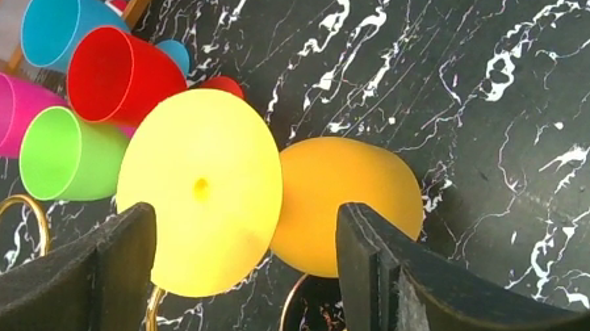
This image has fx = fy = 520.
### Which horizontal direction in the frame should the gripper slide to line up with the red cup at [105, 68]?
left

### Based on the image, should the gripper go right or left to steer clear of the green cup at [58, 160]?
right

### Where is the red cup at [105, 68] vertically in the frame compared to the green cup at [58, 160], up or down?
up

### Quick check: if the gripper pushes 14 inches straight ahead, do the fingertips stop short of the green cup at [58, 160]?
no

